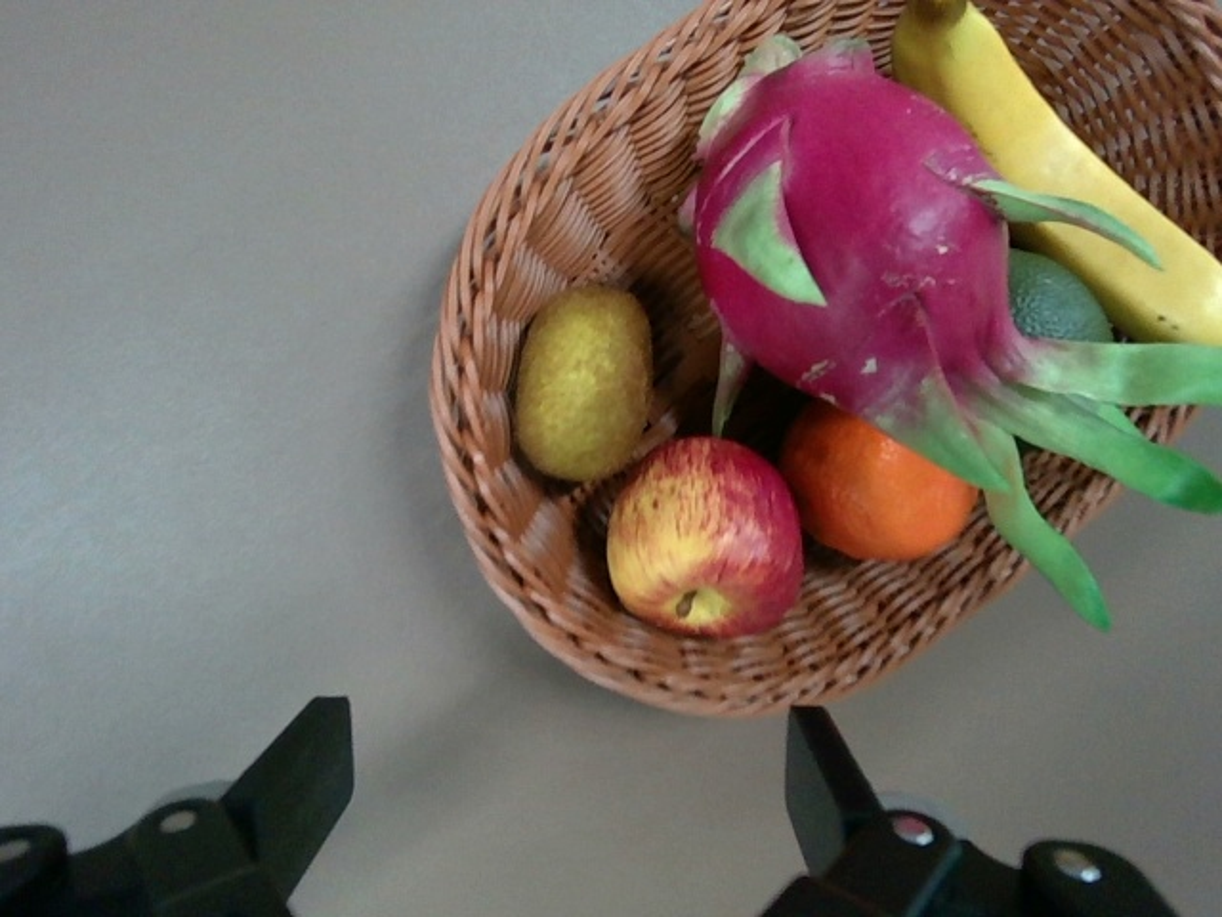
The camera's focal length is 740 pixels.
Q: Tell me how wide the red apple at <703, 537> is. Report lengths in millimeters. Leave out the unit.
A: 68
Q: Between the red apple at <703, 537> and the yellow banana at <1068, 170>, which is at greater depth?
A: yellow banana
